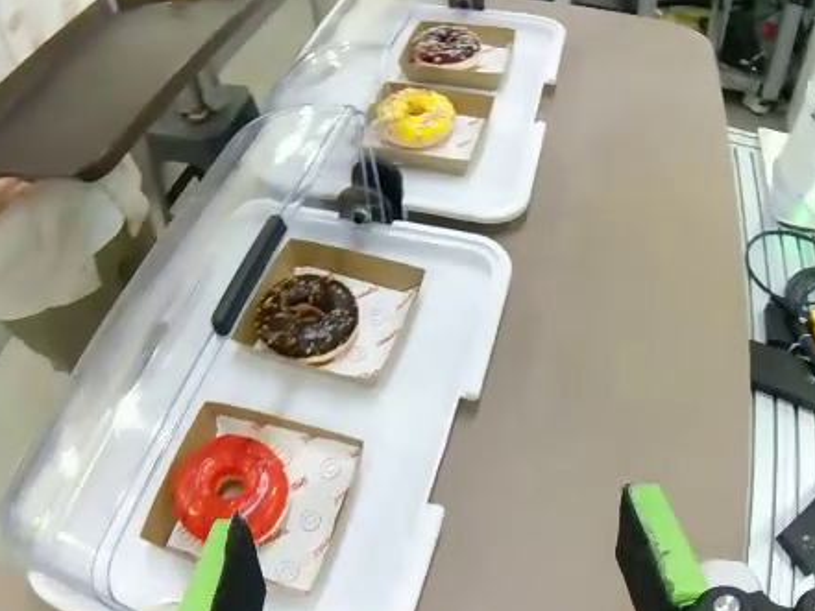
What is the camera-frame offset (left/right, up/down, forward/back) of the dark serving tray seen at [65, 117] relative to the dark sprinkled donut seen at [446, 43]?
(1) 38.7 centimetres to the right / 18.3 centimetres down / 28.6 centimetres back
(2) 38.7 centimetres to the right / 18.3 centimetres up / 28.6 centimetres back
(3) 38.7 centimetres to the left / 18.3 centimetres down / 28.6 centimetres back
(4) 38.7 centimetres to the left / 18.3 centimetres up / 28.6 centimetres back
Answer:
3
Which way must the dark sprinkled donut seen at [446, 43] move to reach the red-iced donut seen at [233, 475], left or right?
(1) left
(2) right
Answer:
1
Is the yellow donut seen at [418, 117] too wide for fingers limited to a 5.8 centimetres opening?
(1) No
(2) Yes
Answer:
2
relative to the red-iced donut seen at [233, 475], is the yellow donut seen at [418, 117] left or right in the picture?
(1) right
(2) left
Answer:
1
